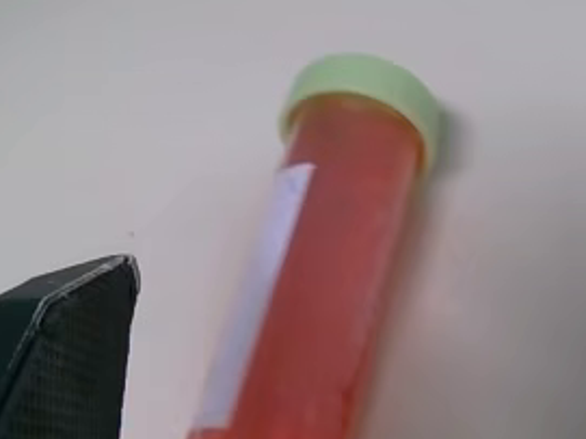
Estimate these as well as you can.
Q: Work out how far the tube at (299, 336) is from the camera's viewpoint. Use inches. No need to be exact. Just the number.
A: 6
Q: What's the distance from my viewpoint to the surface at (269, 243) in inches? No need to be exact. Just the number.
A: 7
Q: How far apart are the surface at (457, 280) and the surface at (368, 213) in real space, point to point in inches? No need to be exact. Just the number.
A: 1
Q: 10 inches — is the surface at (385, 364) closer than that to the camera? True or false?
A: true
